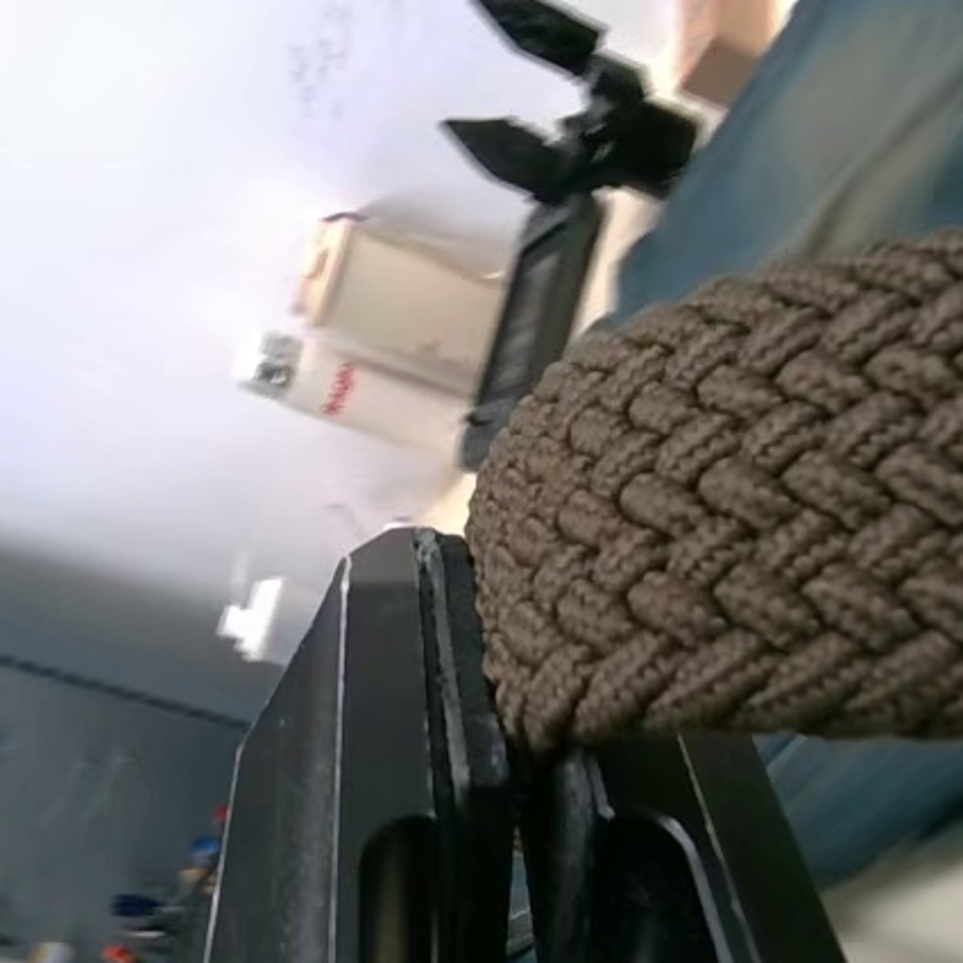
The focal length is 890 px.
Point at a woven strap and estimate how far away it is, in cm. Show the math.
Location: (787, 544)
Edge pixels: (808, 263), (808, 733)
Size in the image = 733 - 263 = 470 px
Actual size ≈ 3.1 cm
Depth = focal length · actual size / size in the image = 890 · 3.1 / 470 = 5.9 cm
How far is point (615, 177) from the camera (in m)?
0.52
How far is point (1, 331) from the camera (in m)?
0.86
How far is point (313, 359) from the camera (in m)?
0.78
